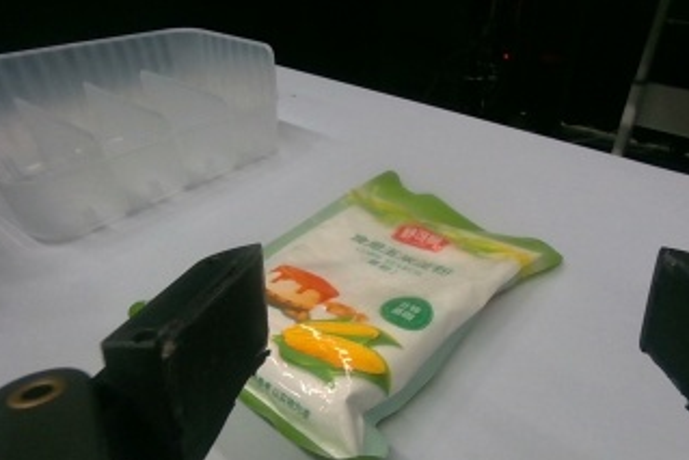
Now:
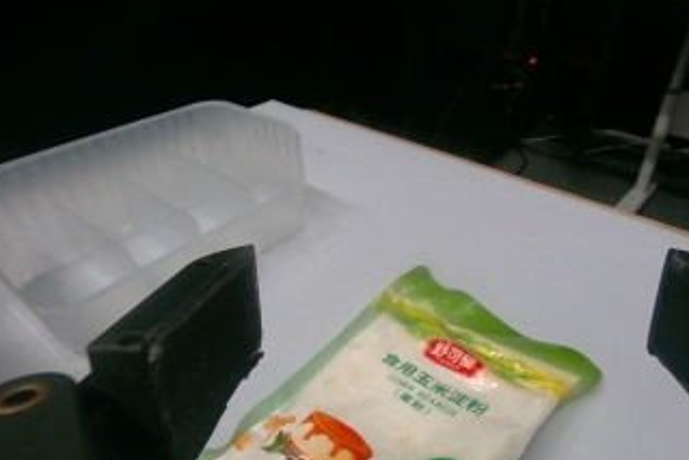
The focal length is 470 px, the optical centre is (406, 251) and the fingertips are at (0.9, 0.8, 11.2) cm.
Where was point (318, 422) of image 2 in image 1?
[286, 271]
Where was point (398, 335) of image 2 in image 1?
[367, 222]
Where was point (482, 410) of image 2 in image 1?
[447, 272]
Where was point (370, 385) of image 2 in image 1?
[338, 253]
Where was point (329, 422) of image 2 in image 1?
[297, 272]
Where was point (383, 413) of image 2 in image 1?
[351, 270]
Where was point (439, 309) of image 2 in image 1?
[408, 206]
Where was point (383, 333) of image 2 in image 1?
[352, 220]
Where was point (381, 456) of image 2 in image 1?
[347, 296]
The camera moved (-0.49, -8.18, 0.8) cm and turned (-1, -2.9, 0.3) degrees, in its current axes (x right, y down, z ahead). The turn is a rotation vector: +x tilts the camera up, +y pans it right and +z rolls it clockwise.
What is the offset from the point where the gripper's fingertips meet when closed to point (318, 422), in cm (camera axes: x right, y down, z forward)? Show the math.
In image 1: (286, 271)
Lens distortion: small
Without the rotation = (286, 271) rotated by (1, 2.9, -0.3) degrees = (311, 263)
Disparity in y = 263 - 422 = -159 px
Pixels from centre = 263 - 251 = 12 px
Depth = (focal length * move down - pixels from centre * move ahead) / disparity = (470 * (-8.18) - 12 * 0.8) / (-159) = (-3844.6 - 9.6) / (-159) = -3854.2 / (-159) = 24.2 cm
Right of the camera = (x - centre x) * depth / focal length = (318 - 406) * 24.2 / 470 = -4.5 cm
Down from the camera = (y - centre y) * depth / focal length = (422 - 251) * 24.2 / 470 = 8.8 cm
Offset = (right, down, depth) - fingertips = (-4.5, 8.8, 24.2) - (0.9, 0.8, 11.2) = (-5.4, 8.0, 13.0) cm
Between the fingers? no
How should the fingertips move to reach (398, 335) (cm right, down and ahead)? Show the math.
In image 1: (367, 222)
Lens distortion: small
Without the rotation = (367, 222) rotated by (1, 2.9, -0.3) degrees = (391, 214)
Disparity in y = 214 - 335 = -121 px
Pixels from centre = 214 - 251 = -37 px
Depth = (focal length * move down - pixels from centre * move ahead) / disparity = (470 * (-8.18) - (-37) * 0.8) / (-121) = (-3844.6 - (-29.6)) / (-121) = -3815 / (-121) = 31.5 cm
Right of the camera = (x - centre x) * depth / focal length = (398 - 406) * 31.5 / 470 = -0.5 cm
Down from the camera = (y - centre y) * depth / focal length = (335 - 251) * 31.5 / 470 = 5.6 cm
Offset = (right, down, depth) - fingertips = (-0.5, 5.6, 31.5) - (0.9, 0.8, 11.2) = (-1.4, 4.8, 20.3) cm
Between the fingers? no
